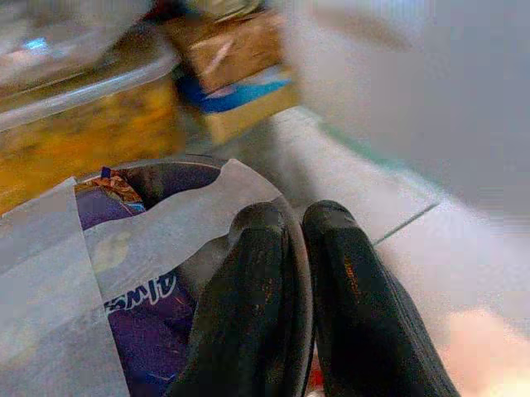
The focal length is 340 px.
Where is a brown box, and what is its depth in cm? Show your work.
Pixel: (228, 51)
Edge pixels: (223, 22), (228, 83)
Size in pixels = √((228 - 223)² + (83 - 22)²) = 61 px
Real size ≈ 3.4 cm
Depth = focal length × real size / size in pixels = 340 × 3.4 / 61 = 19.0 cm
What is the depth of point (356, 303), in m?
0.060
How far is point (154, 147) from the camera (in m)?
0.204
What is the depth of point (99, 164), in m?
0.195
